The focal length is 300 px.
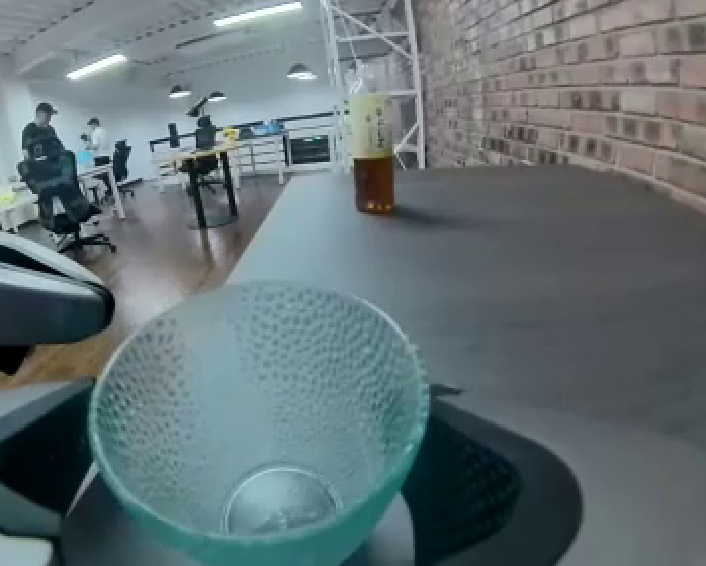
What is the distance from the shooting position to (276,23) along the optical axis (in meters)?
3.764

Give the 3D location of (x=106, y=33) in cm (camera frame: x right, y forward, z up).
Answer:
(-327.9, 249.2, 364.9)

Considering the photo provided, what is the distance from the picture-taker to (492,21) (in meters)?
0.962

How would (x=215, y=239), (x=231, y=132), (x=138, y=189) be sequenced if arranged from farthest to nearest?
(x=138, y=189) → (x=231, y=132) → (x=215, y=239)

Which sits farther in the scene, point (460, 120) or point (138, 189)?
point (138, 189)

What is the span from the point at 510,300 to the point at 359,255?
6.08 inches

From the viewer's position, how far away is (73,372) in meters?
1.041

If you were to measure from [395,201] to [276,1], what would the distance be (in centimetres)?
473.9

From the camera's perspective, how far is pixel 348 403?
0.107m

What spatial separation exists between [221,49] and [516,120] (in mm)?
5028

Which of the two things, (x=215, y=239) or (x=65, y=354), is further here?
(x=215, y=239)

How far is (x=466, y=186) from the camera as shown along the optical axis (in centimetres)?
58.6

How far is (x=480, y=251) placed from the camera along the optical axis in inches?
13.57

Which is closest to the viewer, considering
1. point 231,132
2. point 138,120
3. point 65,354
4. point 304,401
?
point 304,401

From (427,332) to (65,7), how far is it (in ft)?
15.723

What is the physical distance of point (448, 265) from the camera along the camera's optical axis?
31.9 centimetres

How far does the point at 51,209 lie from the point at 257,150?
10.993 feet

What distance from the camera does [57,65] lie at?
2514 millimetres

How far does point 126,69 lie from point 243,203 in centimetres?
364.2

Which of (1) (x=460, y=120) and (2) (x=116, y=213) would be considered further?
(2) (x=116, y=213)

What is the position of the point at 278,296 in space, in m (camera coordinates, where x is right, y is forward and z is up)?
(-0.025, 0.103, -0.005)

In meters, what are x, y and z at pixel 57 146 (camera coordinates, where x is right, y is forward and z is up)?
(-2.247, 1.474, 1.051)

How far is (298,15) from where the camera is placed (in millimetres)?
3759
